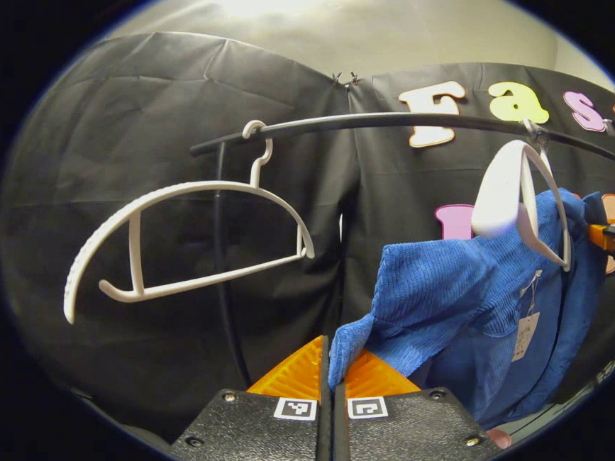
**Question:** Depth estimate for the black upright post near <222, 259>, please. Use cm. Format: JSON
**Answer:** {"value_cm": 24.2}

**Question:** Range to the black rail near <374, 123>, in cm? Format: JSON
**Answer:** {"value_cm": 18.7}

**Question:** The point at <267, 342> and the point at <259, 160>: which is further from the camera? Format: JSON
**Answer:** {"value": "point at <267, 342>"}

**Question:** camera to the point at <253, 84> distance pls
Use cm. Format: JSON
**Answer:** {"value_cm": 55.5}

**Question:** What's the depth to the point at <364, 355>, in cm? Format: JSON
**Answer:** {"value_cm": 10.4}

